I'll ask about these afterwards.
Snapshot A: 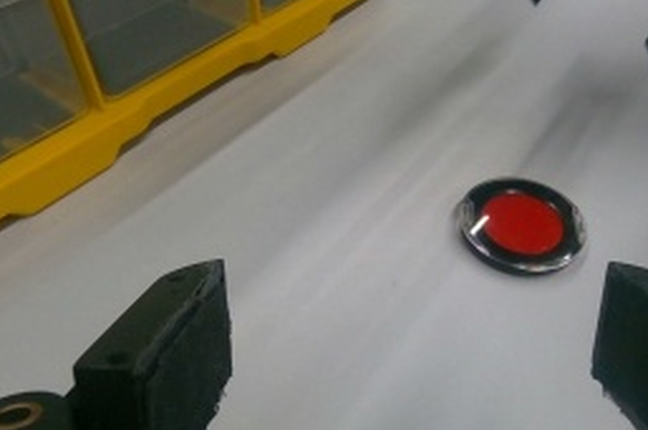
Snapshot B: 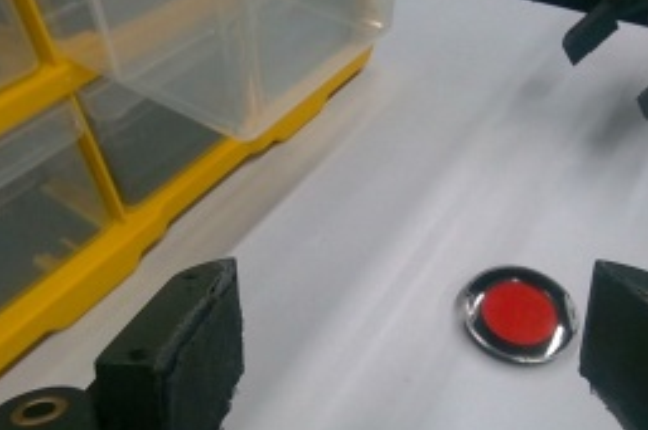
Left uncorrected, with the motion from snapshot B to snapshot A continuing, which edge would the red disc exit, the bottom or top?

top

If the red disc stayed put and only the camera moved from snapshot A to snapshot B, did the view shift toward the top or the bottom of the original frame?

the top

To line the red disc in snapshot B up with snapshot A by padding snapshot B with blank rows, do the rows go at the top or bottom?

bottom

